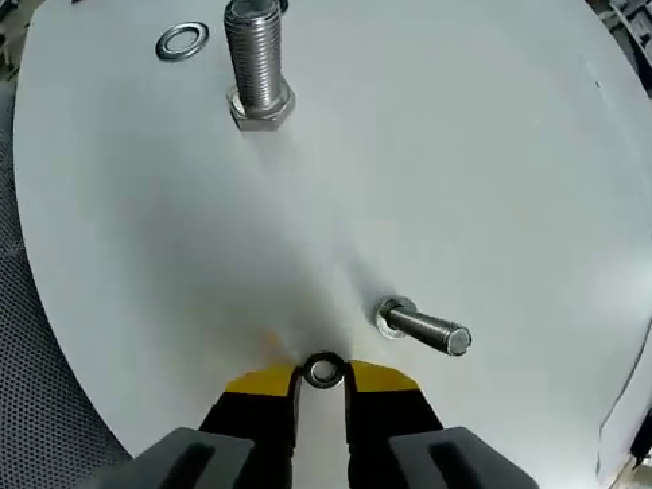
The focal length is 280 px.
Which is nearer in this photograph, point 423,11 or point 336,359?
point 336,359

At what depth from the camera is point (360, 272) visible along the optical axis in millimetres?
130

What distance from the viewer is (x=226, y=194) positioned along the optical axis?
12.5 cm

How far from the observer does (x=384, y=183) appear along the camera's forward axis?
13.5cm

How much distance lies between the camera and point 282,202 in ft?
0.419

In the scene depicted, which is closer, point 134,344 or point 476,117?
point 134,344

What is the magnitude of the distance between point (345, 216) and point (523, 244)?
0.377ft

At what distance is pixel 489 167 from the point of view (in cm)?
14.7

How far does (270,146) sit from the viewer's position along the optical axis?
0.425ft

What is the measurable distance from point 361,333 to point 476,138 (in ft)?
0.428

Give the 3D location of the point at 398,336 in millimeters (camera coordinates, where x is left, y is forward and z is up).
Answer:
(-34, 125, -43)

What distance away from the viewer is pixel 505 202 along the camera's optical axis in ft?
0.479

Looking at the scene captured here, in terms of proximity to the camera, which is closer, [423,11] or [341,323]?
[341,323]

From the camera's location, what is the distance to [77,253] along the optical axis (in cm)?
11.0

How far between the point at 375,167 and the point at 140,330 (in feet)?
0.462

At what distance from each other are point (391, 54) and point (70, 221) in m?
0.214

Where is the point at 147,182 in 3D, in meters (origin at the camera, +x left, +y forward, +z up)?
(0.088, 0.119, 0.031)

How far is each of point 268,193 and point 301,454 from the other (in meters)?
0.133

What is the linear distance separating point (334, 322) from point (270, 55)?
114mm

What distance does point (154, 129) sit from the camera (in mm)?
122

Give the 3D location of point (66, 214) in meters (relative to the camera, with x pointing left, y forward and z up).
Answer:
(0.146, 0.110, 0.016)
